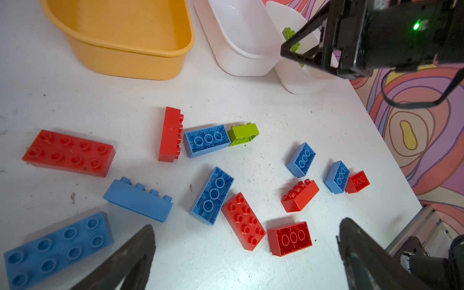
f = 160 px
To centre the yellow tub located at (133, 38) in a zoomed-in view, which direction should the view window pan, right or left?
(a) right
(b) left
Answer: b
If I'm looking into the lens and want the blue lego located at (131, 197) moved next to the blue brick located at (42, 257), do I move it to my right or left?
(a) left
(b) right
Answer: b
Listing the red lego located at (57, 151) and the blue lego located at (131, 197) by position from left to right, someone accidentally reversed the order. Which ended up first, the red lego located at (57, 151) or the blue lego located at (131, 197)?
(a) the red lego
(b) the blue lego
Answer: b
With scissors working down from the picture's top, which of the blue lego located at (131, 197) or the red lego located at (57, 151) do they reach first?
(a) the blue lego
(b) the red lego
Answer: b
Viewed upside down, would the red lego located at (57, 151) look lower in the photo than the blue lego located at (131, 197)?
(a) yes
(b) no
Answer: a
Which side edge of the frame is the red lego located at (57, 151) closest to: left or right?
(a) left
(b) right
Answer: a
